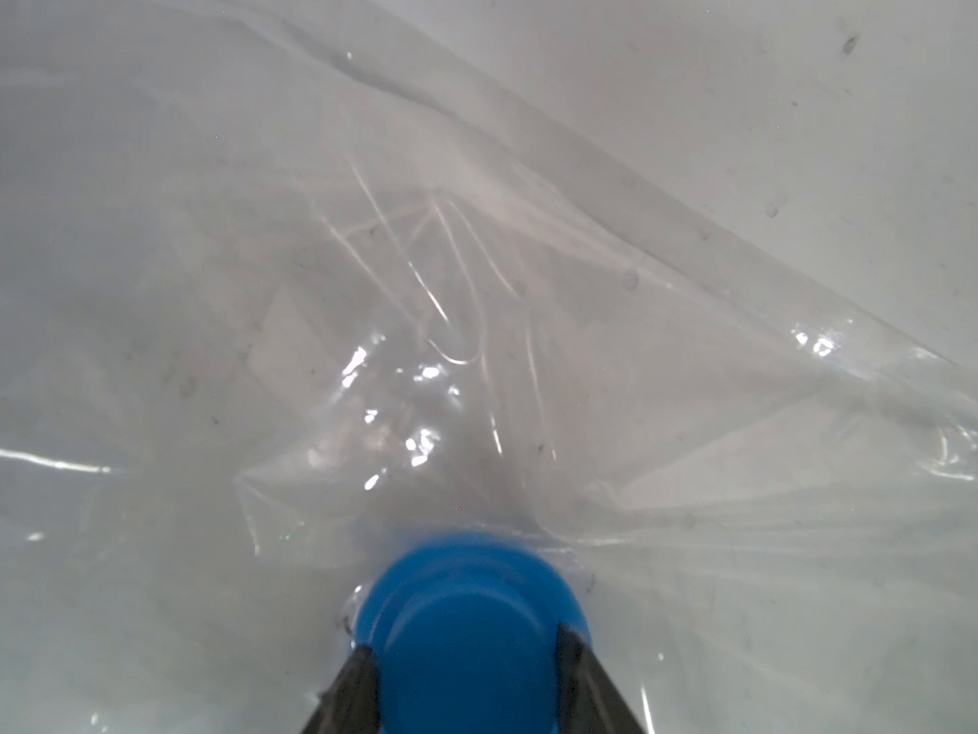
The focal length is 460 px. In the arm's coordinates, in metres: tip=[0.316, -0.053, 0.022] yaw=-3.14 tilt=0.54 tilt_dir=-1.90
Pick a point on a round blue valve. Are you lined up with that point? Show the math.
Round blue valve: pixel (466, 695)
Going straight down, the gripper lands at: (466, 661)
Error right in the image ≈ -0.002 m
Error up in the image ≈ -0.002 m
Image right, in the arm's axes = (cos(yaw), sin(yaw)) = (cos(-3.14), sin(-3.14)) = (-1.000, -0.002)
Image up, in the arm's axes = (-sin(yaw), cos(yaw)) = (0.002, -1.000)
Move = error right × image right + error up × image up = -0.002 × (-1.000, -0.002) + (-0.002) × (0.002, -1.000) = (0.002, 0.002) m
Target = tip + move = (0.316, -0.053) + (0.002, 0.002) = (0.318, -0.051) m
Length of the move = √(0.002² + 0.002²) = 0.003 m
Lined up (within 0.02 m)? 0.003 < 0.02, so yes
